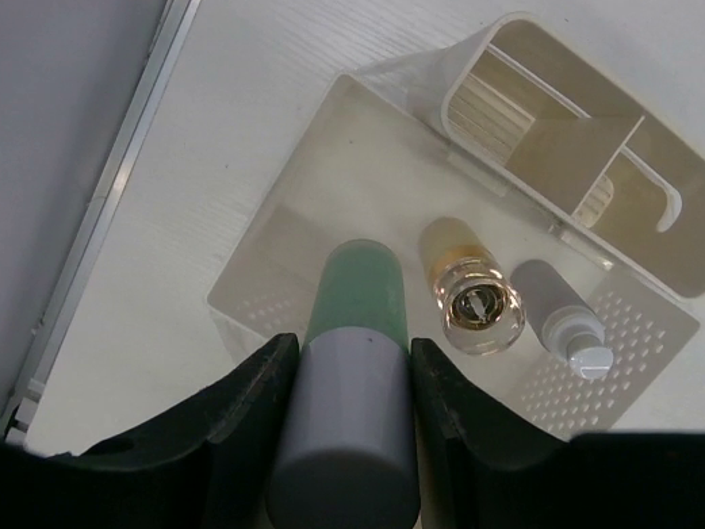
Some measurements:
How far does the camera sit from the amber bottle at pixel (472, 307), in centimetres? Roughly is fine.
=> 23 cm.
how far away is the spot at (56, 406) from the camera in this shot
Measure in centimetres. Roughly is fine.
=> 37 cm.
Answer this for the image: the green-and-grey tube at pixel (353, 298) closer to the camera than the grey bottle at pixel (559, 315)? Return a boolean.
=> True
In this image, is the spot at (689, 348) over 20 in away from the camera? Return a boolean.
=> False
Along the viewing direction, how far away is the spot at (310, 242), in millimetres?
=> 328 mm.
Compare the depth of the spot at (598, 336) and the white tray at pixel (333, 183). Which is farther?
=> The white tray at pixel (333, 183).
